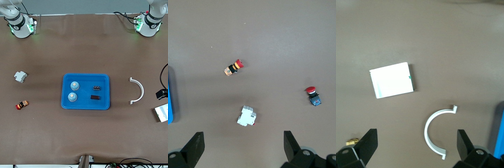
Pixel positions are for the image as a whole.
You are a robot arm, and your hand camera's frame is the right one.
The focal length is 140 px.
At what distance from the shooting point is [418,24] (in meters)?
0.467

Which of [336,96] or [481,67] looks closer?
[481,67]

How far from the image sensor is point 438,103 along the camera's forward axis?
48.2cm

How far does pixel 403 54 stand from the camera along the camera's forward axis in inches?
18.99

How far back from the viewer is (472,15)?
1.450ft

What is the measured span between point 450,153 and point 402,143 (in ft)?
0.600

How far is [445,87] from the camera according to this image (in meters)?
0.474

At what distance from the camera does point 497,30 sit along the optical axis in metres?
0.436

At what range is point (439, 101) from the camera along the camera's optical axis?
0.481m

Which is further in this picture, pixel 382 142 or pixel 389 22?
pixel 382 142

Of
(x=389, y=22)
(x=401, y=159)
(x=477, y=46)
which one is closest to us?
(x=477, y=46)

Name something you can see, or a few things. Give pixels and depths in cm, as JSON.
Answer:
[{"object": "white curved bracket", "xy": [426, 131], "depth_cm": 47.3}, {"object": "silver plate", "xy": [392, 80], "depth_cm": 45.5}]

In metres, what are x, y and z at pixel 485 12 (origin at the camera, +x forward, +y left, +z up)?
(0.436, -0.216, 0.235)

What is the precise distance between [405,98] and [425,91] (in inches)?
3.11

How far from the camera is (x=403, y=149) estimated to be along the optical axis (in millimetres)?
515

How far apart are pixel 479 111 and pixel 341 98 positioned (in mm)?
514

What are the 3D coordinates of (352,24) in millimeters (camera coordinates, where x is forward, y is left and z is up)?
(496, 242, 213)

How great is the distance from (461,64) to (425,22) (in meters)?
0.189
